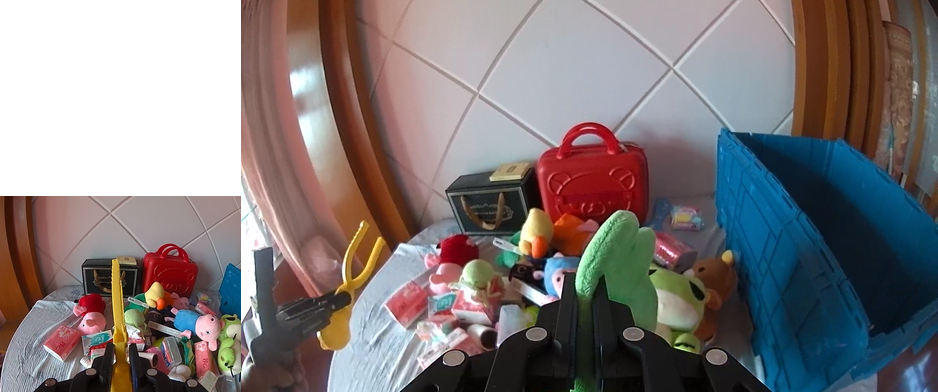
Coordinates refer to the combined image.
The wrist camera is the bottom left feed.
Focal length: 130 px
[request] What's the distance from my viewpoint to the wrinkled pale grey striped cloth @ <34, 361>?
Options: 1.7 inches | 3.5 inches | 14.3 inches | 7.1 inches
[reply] 14.3 inches
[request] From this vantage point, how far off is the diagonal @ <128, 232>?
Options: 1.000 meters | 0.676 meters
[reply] 0.676 meters
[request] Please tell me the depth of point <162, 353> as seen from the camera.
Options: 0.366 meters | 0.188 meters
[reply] 0.366 meters
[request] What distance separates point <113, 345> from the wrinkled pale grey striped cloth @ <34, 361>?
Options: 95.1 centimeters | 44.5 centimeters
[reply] 44.5 centimeters
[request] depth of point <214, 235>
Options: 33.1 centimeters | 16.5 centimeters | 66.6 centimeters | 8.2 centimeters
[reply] 66.6 centimeters
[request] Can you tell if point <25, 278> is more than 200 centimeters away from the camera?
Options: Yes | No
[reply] No
